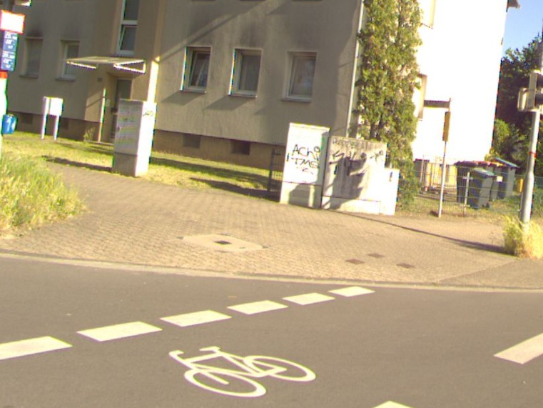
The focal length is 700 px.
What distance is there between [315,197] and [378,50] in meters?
3.04

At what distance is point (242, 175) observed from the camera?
17.4 metres

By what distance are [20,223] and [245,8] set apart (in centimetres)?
1374

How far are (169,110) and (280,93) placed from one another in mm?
4392

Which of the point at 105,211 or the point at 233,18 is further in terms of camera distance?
the point at 233,18

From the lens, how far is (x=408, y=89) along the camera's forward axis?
46.3ft

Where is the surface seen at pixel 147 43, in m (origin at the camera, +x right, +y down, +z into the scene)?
(-3.81, -4.92, 23.43)

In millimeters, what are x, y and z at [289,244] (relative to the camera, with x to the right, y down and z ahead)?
(254, 506, 9409)

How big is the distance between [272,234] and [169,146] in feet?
44.4

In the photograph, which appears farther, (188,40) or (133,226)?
(188,40)

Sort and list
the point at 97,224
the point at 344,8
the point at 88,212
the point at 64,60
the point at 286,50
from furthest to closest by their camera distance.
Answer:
the point at 64,60, the point at 286,50, the point at 344,8, the point at 88,212, the point at 97,224

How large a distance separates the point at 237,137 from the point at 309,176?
26.2ft

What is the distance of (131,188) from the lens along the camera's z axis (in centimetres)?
1306

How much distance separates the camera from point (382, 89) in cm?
1379

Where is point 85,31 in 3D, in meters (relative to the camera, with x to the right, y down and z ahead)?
(-6.16, -5.71, 25.73)

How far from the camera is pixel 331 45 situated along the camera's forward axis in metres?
19.1

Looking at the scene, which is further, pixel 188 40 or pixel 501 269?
pixel 188 40

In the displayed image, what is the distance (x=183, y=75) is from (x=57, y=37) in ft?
20.9

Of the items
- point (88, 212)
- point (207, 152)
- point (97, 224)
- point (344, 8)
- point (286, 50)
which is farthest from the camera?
point (207, 152)

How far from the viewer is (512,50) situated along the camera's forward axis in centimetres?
3033

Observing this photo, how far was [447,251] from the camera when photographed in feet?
33.9

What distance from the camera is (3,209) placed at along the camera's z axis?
848 centimetres

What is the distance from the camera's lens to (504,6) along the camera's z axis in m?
24.9
